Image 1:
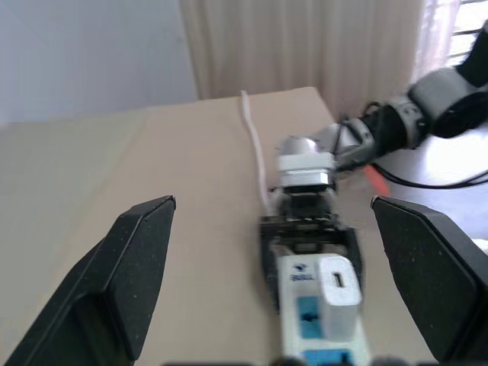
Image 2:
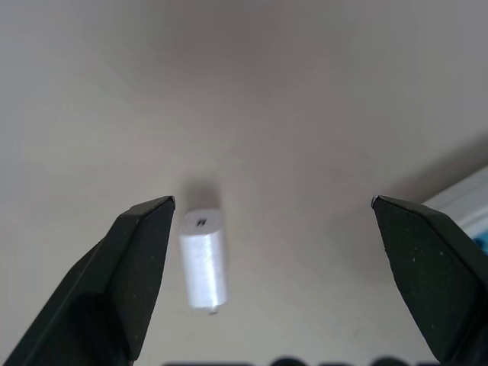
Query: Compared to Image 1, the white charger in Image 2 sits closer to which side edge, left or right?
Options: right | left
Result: left
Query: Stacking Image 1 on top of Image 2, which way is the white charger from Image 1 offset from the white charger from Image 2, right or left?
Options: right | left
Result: right
